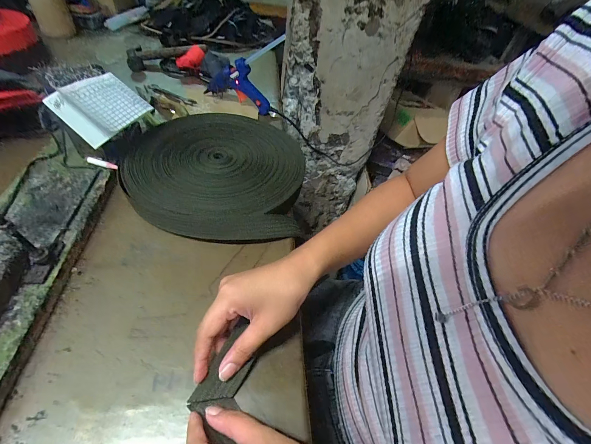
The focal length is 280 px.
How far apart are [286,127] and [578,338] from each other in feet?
1.975

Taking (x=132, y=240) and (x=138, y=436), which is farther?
(x=132, y=240)

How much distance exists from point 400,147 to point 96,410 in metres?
0.772

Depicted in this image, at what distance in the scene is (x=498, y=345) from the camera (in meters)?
0.135

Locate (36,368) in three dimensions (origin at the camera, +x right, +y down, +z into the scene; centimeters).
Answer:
(-22.6, 12.7, 24.2)

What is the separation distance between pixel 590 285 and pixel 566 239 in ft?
0.076

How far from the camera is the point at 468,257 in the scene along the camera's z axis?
16.3cm

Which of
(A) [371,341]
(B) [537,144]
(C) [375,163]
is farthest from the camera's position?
(C) [375,163]

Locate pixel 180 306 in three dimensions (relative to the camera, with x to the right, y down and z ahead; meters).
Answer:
(-0.122, 0.089, 0.292)

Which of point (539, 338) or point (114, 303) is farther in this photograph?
point (114, 303)

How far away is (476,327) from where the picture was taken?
0.479 feet

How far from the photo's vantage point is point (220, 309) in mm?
233

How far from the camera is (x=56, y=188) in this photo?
1.176 ft

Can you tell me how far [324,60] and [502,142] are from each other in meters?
0.380

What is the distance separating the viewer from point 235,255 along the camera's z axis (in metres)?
0.345

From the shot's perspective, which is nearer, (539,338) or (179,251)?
(539,338)

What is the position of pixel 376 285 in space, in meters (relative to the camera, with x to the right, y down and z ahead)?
(0.063, 0.050, 0.215)

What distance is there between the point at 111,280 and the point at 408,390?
306 mm

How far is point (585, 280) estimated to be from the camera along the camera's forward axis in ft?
0.393

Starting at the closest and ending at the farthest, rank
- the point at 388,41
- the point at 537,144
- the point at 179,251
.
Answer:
1. the point at 537,144
2. the point at 179,251
3. the point at 388,41

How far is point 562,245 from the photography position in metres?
0.132

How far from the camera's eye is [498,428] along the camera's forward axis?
12.3cm

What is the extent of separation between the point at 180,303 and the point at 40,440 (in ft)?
0.445
